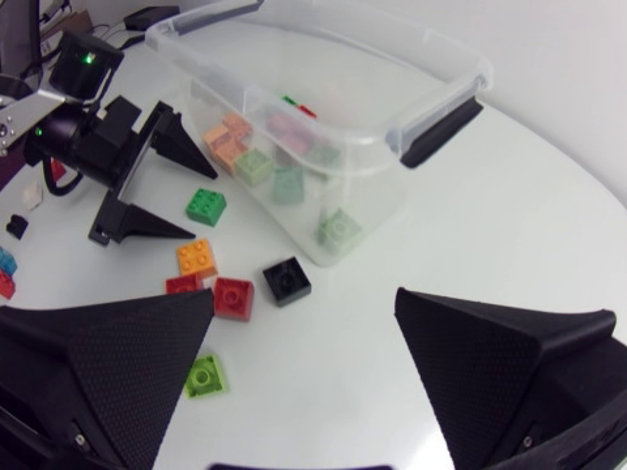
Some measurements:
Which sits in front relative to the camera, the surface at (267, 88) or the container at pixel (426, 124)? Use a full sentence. Weighing the surface at (267, 88) against the container at pixel (426, 124) for camera distance, the nearer is the container at pixel (426, 124).
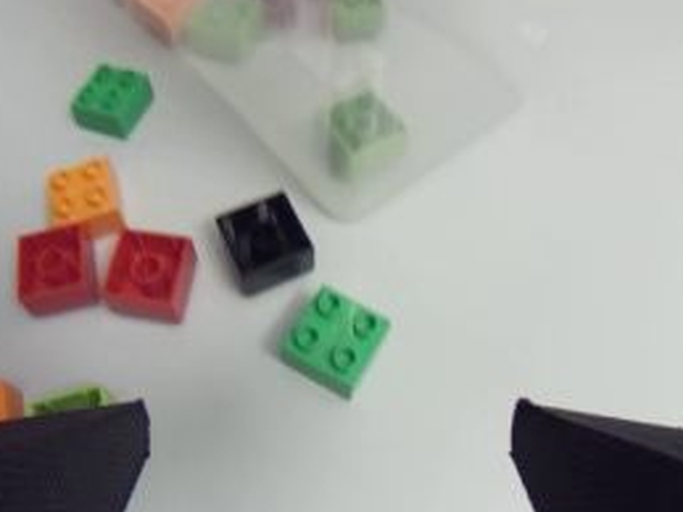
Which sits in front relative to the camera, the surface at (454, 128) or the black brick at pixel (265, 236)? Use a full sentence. Weighing the surface at (454, 128) against the black brick at pixel (265, 236) for camera distance, the nearer is the black brick at pixel (265, 236).
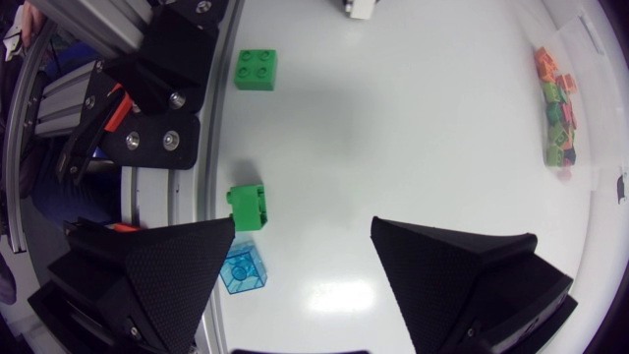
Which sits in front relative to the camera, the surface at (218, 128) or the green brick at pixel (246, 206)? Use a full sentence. Weighing the surface at (218, 128) against the green brick at pixel (246, 206) for camera distance, the nearer is the green brick at pixel (246, 206).
